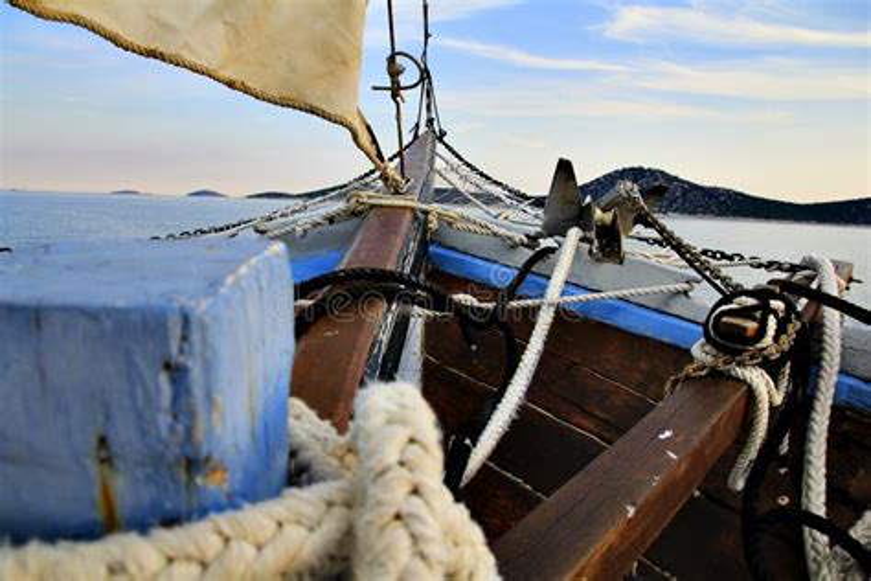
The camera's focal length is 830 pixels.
From the rope loop at (748, 320) to the spot at pixel (557, 357) it is 106 centimetres.
Straight-line distance, the spot at pixel (54, 440) to the thick white rope at (541, 300): 153 centimetres.
In camera coordinates, the rope loop at (748, 320) has a depth of 190 centimetres.
distance from the spot at pixel (63, 414) to the spot at pixel (22, 339) is roughly 9 centimetres
